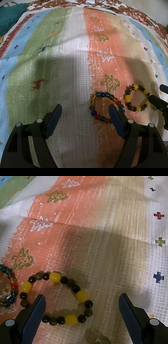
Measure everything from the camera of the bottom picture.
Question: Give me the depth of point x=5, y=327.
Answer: I'd estimate 6.6 cm.

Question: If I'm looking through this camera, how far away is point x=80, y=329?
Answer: 13.2 cm from the camera.

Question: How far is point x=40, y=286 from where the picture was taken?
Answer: It's 15.7 cm away.

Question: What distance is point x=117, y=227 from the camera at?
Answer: 19.1 cm from the camera.

